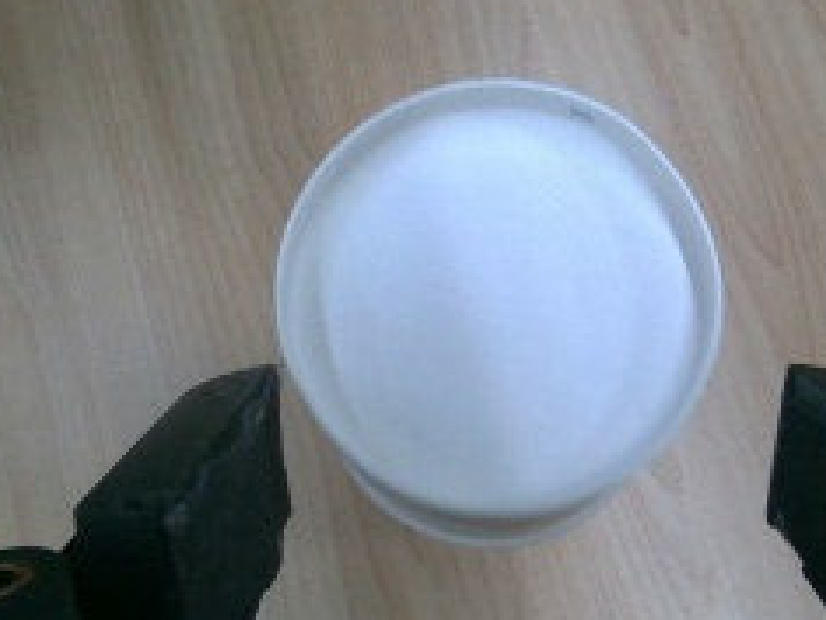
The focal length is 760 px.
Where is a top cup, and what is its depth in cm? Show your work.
Pixel: (498, 306)
Endpoints: (373, 115), (624, 482)
Span in the image = √((624 − 373)² + (482 − 115)²) = 445 px
Physical span ≈ 6.2 cm
Depth = focal length × physical span / span in the image = 760 × 6.2 / 445 = 10.6 cm
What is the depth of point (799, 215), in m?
0.283
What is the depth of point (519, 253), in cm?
10.6
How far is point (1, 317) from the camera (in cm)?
28.8
